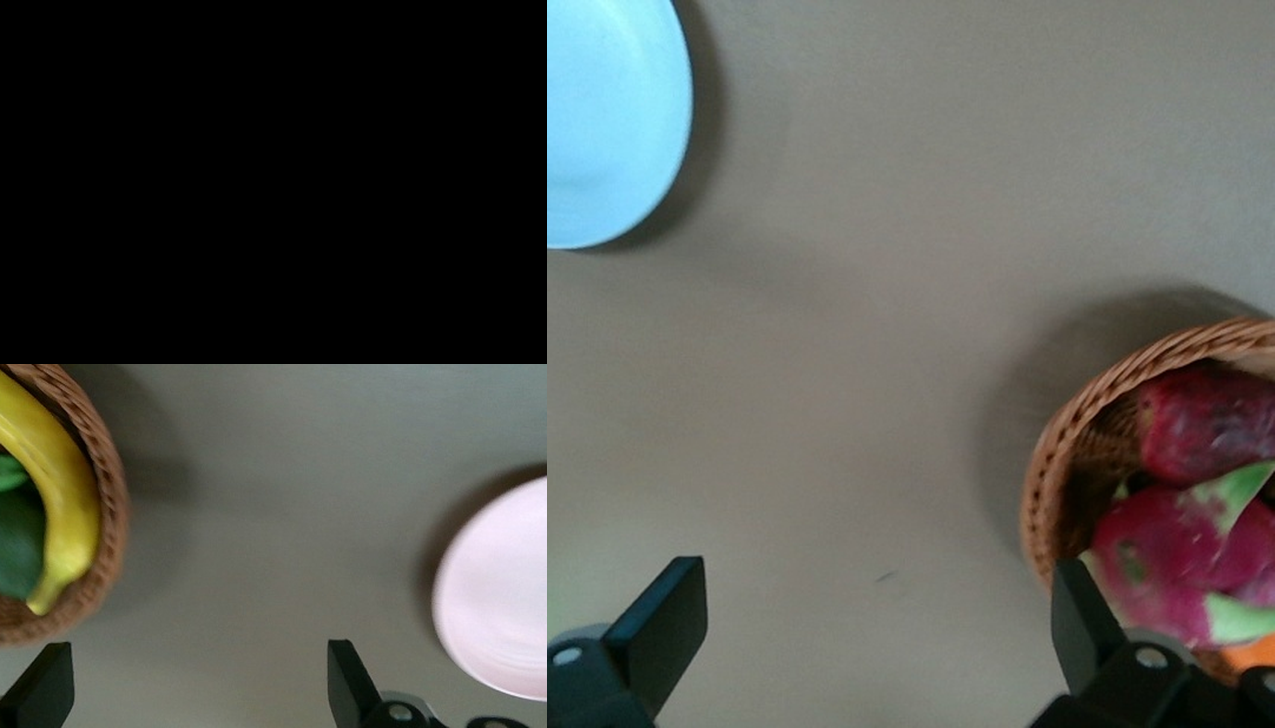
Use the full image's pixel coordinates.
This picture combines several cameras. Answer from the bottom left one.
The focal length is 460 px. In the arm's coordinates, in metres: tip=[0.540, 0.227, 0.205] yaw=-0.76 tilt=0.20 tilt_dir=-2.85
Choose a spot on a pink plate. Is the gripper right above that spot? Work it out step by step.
Pink plate: pixel (534, 589)
Where the gripper would land: (238, 487)
Error right in the image: about 0.236 m
Error up in the image: about -0.081 m
Image right, in the arm's axes = (cos(yaw), sin(yaw)) = (cos(-0.76), sin(-0.76)) = (0.725, -0.689)
Image up, in the arm's axes = (-sin(yaw), cos(yaw)) = (0.689, 0.725)
Move = error right * image right + error up * image up = 0.236 * (0.725, -0.689) + (-0.081) * (0.689, 0.725) = (0.115, -0.221) m
New position = tip + move = (0.540, 0.227) + (0.115, -0.221) = (0.655, 0.006) m
Distance to move = sqrt(0.115^2 + (-0.221)^2) = 0.249 m
Lined up (within 0.02 m)? 0.249 >= 0.02, so no
